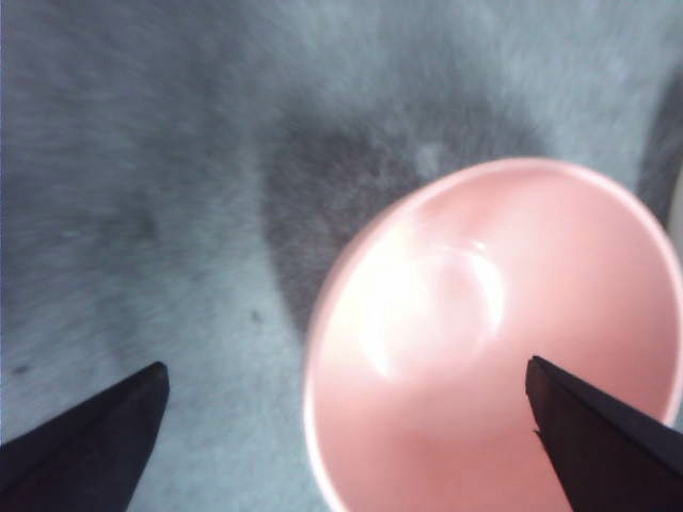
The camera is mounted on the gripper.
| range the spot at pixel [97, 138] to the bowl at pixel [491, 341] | 156 mm |
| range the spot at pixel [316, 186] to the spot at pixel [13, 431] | 127 mm |
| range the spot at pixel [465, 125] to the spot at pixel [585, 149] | 54 mm |
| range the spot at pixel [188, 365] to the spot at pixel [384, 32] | 135 mm |
